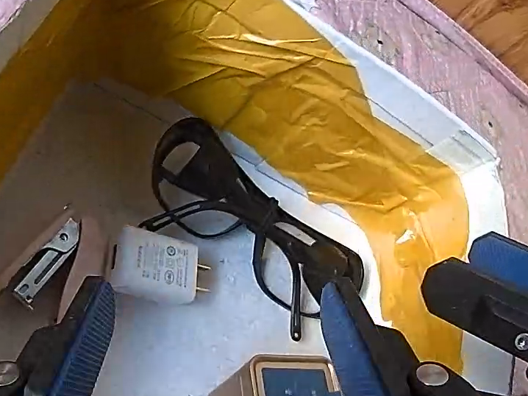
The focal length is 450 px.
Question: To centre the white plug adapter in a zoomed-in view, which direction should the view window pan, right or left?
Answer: left

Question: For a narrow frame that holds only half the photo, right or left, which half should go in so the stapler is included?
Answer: left

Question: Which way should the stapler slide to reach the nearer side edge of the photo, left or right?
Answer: left

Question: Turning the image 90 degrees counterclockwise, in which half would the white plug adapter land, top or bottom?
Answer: bottom

